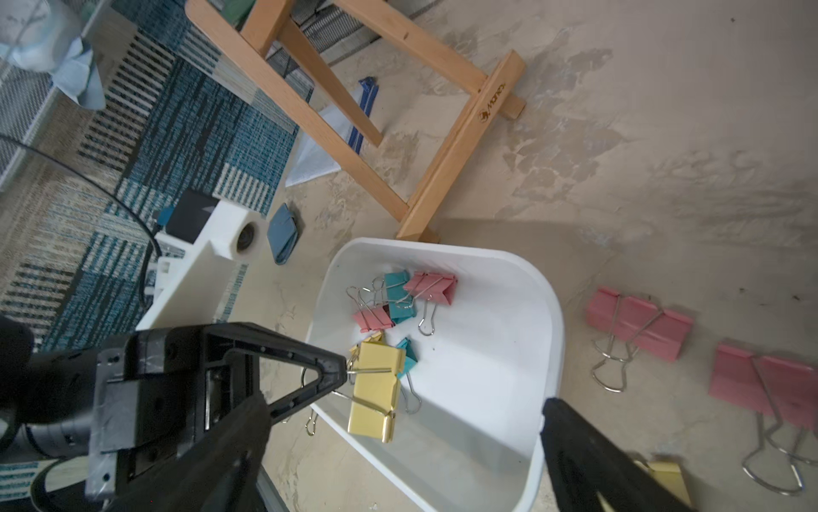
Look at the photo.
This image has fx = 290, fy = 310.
### How far is the pink clip at (430, 286) in front of your fingers, counting only the direction they point?
152 mm

### Is the target, the pink clip at (430, 286), left or right of where the fingers are?
right

